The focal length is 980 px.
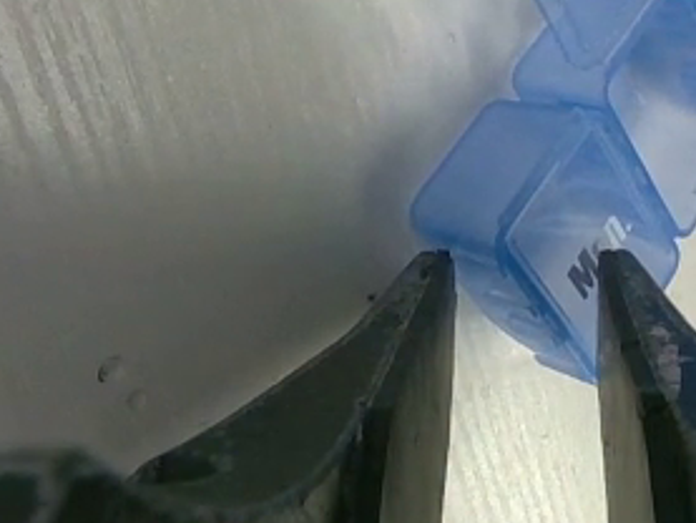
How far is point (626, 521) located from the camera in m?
0.101

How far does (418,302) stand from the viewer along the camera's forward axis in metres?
0.118

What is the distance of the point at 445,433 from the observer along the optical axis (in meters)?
0.132

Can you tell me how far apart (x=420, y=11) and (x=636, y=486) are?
0.079 m

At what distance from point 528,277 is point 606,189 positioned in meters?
0.018

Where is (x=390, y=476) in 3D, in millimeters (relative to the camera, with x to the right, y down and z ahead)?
(4, 17, 83)

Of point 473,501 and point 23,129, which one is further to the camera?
point 473,501

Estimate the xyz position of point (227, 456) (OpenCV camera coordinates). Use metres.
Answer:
(-0.009, 0.015, 0.081)

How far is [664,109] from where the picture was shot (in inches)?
6.10

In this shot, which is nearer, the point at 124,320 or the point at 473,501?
the point at 124,320

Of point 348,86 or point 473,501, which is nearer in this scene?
point 348,86

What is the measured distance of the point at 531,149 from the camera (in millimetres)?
138

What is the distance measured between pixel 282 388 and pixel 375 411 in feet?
0.039

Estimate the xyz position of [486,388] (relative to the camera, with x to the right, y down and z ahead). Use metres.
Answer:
(0.023, 0.021, 0.167)

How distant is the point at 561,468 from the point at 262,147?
0.300 feet

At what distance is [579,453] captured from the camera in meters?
0.187

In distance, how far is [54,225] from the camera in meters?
0.117

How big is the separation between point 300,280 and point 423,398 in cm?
3.6

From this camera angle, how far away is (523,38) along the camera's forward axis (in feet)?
0.503

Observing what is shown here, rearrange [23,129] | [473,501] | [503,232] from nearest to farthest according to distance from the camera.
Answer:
1. [23,129]
2. [503,232]
3. [473,501]

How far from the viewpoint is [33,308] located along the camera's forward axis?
0.386 ft

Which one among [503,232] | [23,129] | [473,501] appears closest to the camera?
[23,129]
